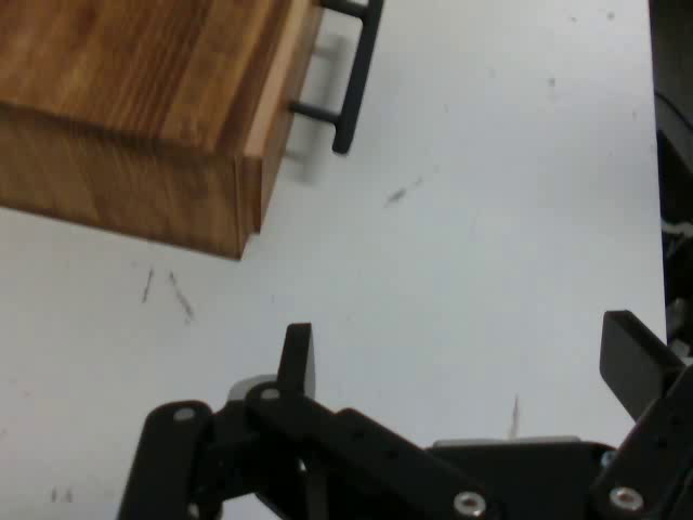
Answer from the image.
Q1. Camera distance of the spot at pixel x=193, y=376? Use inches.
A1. 18.2

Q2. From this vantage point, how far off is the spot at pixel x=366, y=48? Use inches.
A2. 21.3

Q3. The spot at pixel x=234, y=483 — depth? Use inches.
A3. 5.1

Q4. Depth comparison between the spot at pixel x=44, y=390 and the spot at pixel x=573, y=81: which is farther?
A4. spot at pixel x=573, y=81

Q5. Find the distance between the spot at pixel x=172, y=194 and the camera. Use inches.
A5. 17.8

